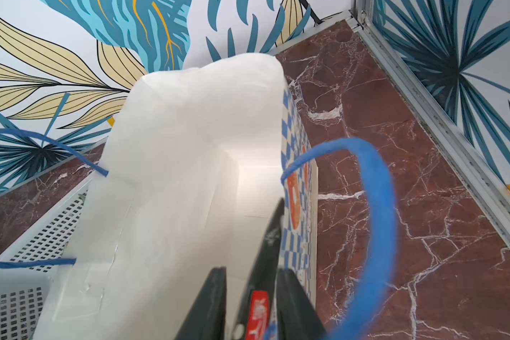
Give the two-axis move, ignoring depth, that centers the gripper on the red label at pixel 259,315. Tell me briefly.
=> Translate 0.4 cm to the right and 1.9 cm down.
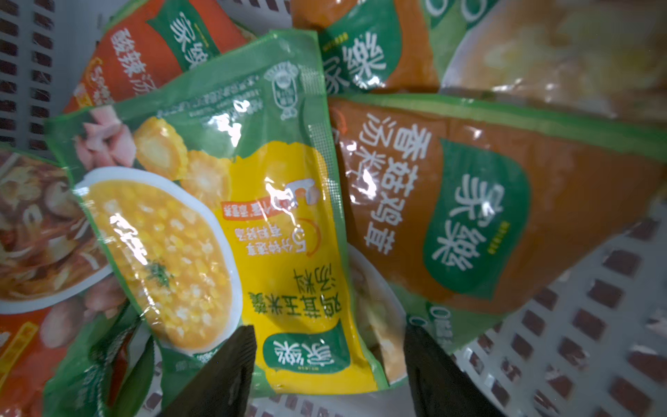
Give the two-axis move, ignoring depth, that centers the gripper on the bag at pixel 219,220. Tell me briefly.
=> Translate 4.5 cm to the left and 4.0 cm up.
